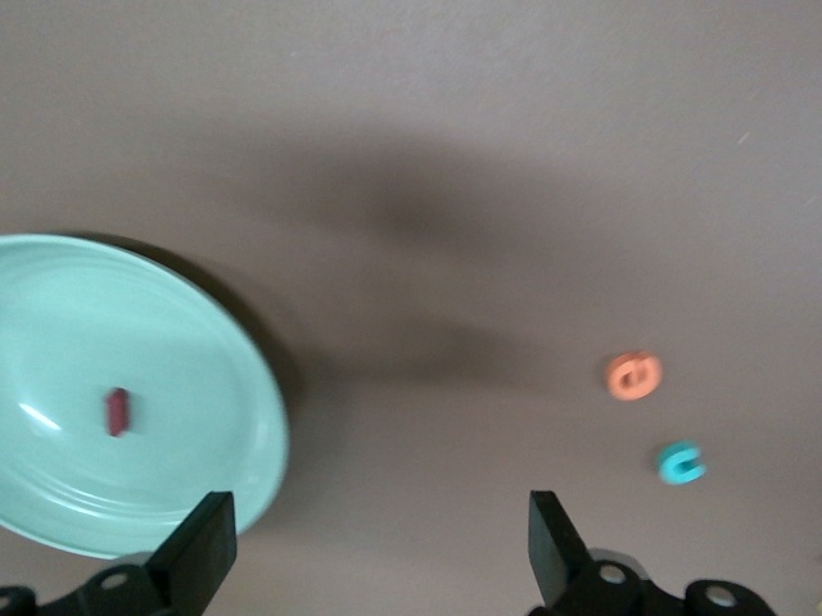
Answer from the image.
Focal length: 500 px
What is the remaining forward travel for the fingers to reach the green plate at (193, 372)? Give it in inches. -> 4.0 in.
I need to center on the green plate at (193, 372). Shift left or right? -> Left.
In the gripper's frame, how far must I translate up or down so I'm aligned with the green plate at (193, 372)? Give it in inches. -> Up by 0.9 in.
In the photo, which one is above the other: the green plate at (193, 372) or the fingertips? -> The green plate at (193, 372).
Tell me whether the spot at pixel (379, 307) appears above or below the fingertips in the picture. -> Above.
